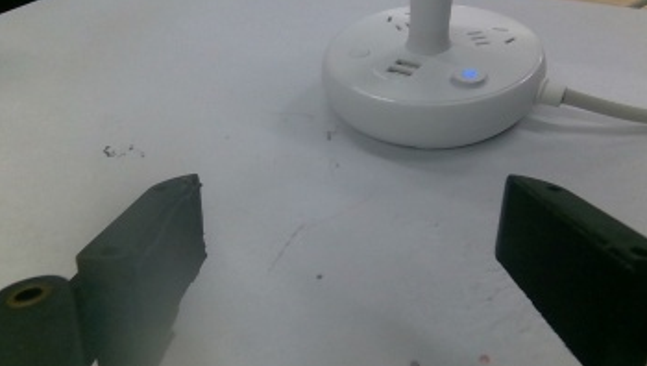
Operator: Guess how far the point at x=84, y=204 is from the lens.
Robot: About 20.3 cm from the camera.
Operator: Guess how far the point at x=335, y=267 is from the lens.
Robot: About 16.1 cm from the camera.
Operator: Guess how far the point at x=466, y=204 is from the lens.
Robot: About 17.6 cm from the camera.
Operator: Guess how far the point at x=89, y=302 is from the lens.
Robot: About 6.5 cm from the camera.
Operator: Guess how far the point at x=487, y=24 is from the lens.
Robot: About 22.6 cm from the camera.
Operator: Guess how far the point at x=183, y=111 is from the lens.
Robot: About 25.2 cm from the camera.
